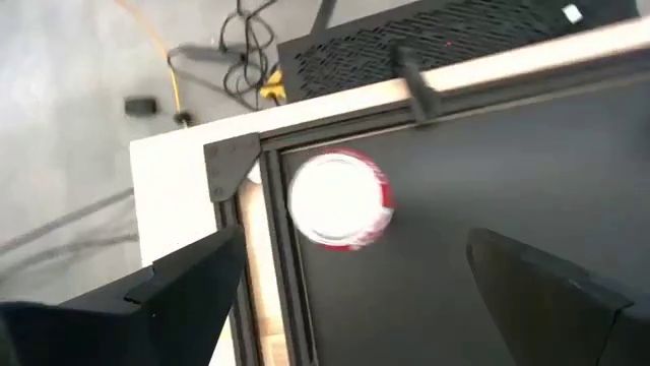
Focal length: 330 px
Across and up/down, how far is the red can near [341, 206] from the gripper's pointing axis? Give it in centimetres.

0.2 to the left, then 2.4 down

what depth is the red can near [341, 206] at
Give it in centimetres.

20.0

